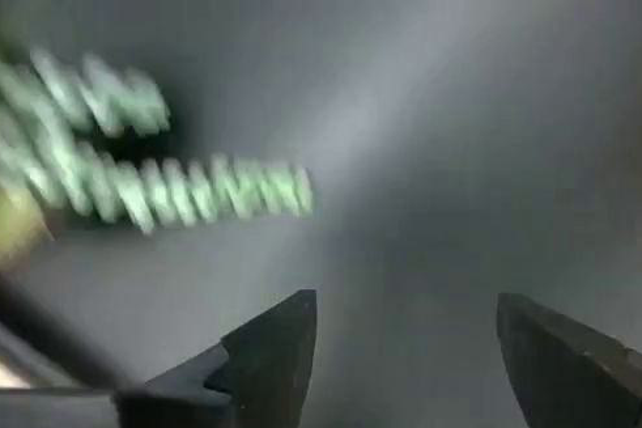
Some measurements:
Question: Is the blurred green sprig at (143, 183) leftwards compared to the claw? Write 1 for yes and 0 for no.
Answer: 1

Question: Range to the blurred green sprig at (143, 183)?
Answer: Depth: 0.204 m.

